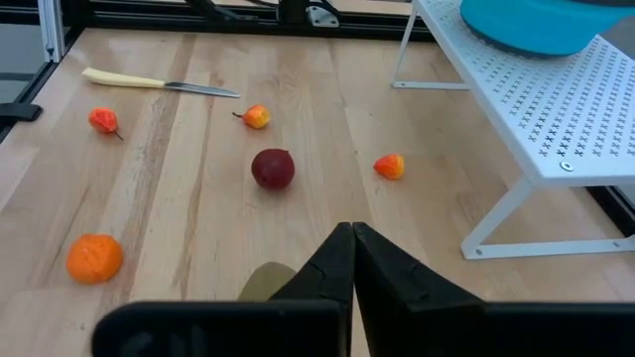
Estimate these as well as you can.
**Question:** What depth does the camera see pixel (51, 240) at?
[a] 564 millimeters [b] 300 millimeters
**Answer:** [b] 300 millimeters

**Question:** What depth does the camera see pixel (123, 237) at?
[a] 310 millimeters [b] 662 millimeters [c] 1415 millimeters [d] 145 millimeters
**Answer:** [a] 310 millimeters

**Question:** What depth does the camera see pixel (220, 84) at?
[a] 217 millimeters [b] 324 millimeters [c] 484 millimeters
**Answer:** [c] 484 millimeters

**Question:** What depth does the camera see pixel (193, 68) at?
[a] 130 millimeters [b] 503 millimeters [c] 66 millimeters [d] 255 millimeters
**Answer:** [b] 503 millimeters

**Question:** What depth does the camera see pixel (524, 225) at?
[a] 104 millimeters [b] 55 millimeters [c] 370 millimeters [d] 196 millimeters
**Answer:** [c] 370 millimeters

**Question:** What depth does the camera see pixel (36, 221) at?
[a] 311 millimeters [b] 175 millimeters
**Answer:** [a] 311 millimeters

